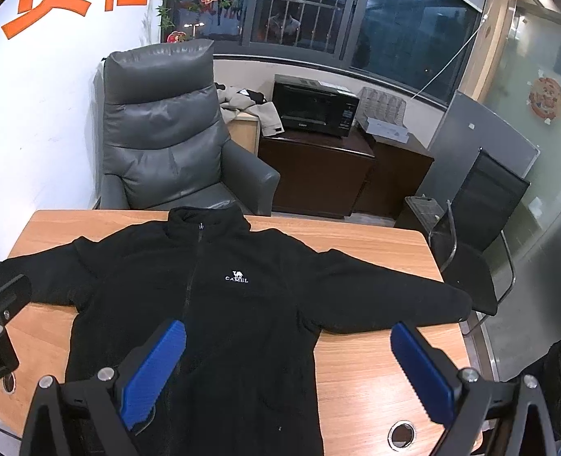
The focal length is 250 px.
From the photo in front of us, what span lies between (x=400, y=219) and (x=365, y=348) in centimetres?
152.0

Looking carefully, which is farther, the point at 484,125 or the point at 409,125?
the point at 409,125

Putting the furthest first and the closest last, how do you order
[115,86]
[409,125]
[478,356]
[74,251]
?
[409,125], [478,356], [115,86], [74,251]

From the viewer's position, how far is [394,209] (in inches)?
71.85

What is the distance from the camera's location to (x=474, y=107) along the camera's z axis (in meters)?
1.26

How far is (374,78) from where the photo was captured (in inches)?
56.90

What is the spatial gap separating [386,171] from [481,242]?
0.79 meters

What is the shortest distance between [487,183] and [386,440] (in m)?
1.33

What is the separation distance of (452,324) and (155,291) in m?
0.74

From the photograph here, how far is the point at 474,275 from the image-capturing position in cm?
107.9

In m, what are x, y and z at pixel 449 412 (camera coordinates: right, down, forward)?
(0.060, 0.063, 0.055)

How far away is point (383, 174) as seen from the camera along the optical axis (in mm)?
1590

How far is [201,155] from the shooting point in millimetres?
1067

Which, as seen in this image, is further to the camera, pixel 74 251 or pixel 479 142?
pixel 479 142

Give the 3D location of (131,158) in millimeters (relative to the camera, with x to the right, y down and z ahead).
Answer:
(-635, -310, 911)

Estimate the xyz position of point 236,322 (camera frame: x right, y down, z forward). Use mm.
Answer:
(-88, 186, 467)

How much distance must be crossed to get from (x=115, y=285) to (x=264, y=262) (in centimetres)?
34.1

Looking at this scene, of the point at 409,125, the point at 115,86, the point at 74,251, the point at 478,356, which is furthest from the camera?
the point at 409,125

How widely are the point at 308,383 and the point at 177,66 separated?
112.7 cm

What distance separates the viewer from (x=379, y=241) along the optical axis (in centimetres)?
70.1

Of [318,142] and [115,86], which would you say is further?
[318,142]

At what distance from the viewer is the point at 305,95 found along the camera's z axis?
1.24m

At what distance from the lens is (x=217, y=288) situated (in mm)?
503
